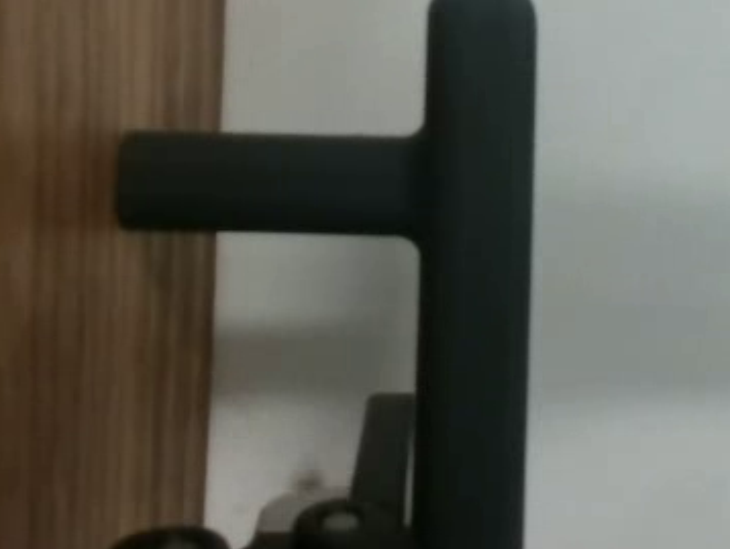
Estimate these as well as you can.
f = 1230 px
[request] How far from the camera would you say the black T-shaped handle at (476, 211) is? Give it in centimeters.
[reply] roughly 13.2 cm
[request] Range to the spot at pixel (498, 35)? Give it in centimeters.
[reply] roughly 13.3 cm
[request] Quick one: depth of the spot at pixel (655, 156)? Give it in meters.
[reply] roughly 0.229 m
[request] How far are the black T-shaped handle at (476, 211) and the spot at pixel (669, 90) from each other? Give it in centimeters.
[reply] roughly 11.1 cm
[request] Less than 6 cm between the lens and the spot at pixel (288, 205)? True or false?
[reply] false
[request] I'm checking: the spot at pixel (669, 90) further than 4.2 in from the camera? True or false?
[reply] true
